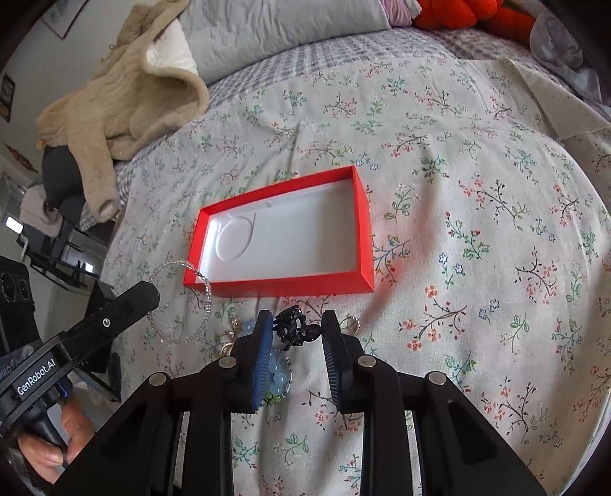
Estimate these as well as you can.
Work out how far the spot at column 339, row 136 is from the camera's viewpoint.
28.8 centimeters

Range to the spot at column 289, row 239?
20.7 centimeters

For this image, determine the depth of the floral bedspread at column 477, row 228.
17.0 centimeters

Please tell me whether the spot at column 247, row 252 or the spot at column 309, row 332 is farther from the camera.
The spot at column 247, row 252

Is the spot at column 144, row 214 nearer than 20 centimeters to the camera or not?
No

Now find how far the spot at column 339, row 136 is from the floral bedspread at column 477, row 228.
21.3 centimeters

